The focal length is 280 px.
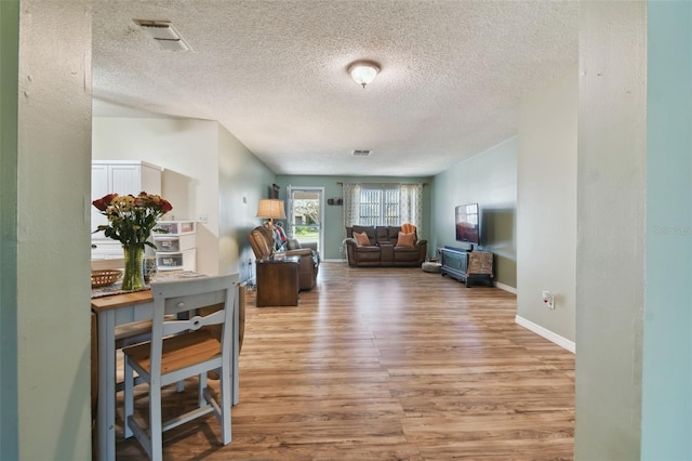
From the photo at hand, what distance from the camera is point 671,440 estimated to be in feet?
1.81

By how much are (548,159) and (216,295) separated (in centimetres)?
300

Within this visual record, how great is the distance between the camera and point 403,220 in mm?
7891

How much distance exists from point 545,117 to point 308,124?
2.61m

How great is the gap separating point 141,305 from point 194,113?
2.80m

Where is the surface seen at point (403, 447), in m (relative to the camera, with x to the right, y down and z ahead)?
(0.28, 1.06, 1.35)

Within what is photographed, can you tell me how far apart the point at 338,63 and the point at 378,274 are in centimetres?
441

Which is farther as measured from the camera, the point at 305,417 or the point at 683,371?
the point at 305,417

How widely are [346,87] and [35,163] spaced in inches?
92.9

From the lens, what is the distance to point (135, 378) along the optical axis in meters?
1.44

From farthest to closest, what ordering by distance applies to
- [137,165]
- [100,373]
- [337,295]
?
[337,295] > [137,165] > [100,373]

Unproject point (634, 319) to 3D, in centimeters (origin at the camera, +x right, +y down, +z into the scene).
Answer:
(60, 19, 58)

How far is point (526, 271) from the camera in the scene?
9.46ft

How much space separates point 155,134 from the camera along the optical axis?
11.7 ft

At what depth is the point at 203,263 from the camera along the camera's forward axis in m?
3.71

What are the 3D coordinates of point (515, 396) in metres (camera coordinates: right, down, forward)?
(1.06, 1.04, 1.74)

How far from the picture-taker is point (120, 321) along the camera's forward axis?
4.03 feet

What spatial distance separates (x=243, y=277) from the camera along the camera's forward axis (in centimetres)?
479

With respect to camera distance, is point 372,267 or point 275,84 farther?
point 372,267

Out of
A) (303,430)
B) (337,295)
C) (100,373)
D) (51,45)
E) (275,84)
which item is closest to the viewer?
(51,45)

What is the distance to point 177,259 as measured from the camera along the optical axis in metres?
3.25

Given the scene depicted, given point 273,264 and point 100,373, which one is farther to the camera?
point 273,264

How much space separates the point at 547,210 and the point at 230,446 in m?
3.02
